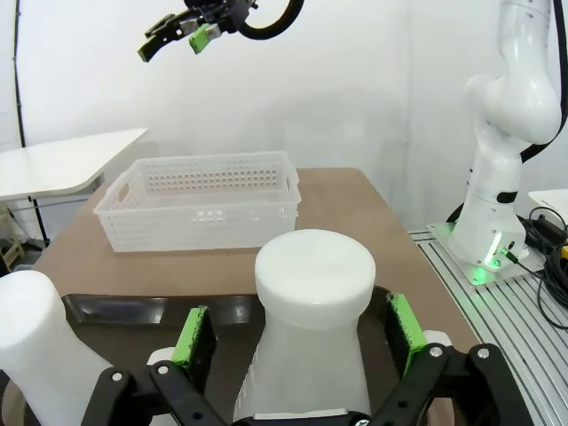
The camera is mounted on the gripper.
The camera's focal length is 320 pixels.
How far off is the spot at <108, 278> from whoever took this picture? 374 mm
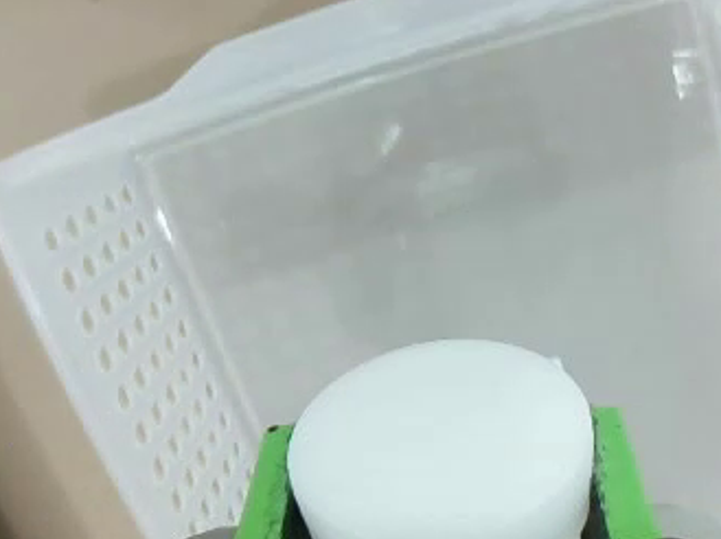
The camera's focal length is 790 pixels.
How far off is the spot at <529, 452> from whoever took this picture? 122 mm
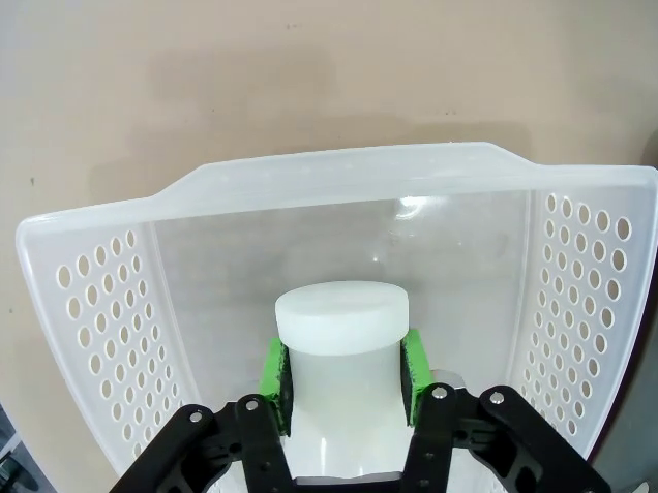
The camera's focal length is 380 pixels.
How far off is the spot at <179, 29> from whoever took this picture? 135 mm
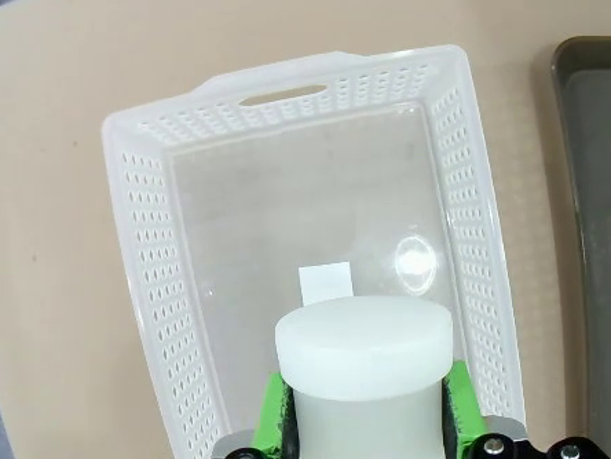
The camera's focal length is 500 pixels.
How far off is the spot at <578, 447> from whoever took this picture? 91 mm
